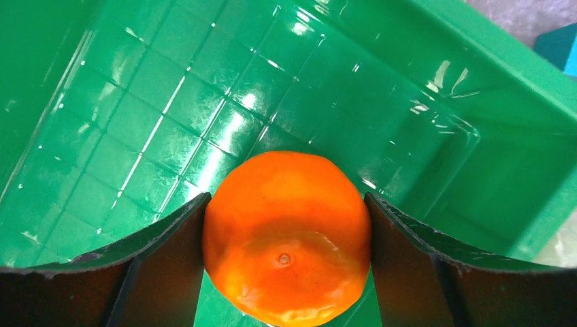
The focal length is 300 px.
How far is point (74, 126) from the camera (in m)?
0.167
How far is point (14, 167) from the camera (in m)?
0.168
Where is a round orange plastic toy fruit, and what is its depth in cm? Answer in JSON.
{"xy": [287, 231], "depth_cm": 10.5}
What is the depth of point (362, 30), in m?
0.142
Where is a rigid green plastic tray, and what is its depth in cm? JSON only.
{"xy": [157, 88], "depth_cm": 16.5}
